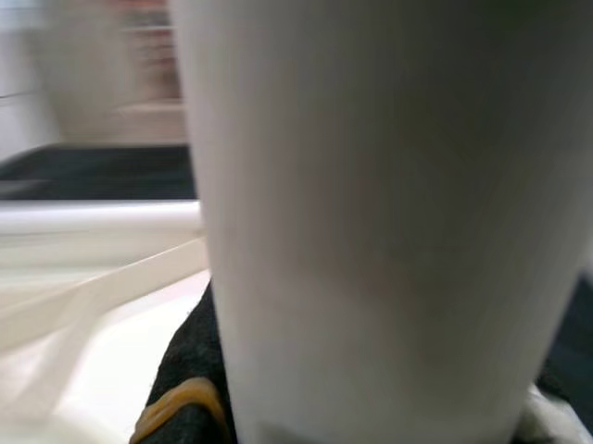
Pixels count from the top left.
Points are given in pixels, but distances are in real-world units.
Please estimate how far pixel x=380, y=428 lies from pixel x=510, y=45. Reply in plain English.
~5.9 cm
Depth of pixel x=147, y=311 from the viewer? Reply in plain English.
Maybe 27.9 cm.
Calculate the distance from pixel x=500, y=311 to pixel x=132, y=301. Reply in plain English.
Roughly 28.3 cm in a straight line.
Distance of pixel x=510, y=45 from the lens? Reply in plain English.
I'd estimate 4.0 cm.
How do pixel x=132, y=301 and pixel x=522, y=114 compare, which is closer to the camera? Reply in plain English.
It looks like pixel x=522, y=114 is nearer.
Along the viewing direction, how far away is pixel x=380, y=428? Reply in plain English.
I'd say 6.3 cm.
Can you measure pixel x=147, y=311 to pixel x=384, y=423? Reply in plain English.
~25.2 cm
